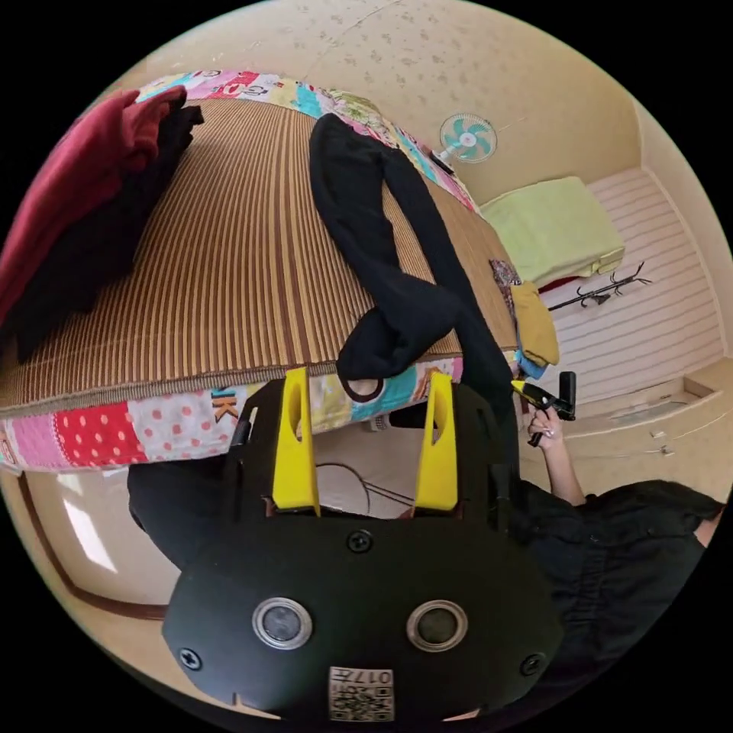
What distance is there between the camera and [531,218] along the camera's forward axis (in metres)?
1.263

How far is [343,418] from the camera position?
0.889 feet

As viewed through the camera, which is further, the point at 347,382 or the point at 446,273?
the point at 446,273

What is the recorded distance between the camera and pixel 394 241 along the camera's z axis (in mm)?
383

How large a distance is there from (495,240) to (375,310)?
45.13 inches

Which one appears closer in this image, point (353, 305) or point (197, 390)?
point (197, 390)

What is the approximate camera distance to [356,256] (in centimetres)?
28.2

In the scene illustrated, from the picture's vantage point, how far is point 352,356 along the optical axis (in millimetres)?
254

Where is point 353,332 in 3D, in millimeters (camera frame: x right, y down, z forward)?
(-19, -53, 267)

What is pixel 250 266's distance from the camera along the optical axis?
0.211 metres

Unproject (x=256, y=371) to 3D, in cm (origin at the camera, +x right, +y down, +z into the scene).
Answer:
(-11.1, -0.4, 19.8)

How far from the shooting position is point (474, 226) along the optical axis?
79.3cm

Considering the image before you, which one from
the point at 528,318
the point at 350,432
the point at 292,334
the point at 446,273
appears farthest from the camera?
the point at 350,432

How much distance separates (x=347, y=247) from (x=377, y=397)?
223 millimetres

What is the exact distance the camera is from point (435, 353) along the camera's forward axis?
0.375 meters

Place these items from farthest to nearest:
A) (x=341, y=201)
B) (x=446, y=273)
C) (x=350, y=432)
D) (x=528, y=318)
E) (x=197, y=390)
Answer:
(x=350, y=432)
(x=528, y=318)
(x=446, y=273)
(x=341, y=201)
(x=197, y=390)

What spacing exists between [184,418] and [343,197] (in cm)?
43.3

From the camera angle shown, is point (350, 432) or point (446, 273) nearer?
point (446, 273)

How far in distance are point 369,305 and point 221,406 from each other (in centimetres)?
22.9

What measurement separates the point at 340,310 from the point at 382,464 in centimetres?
87.4

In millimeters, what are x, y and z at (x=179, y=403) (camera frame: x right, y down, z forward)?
(-175, 26, 154)

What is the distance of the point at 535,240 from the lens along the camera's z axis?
1308 mm

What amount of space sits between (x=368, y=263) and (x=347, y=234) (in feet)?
0.235
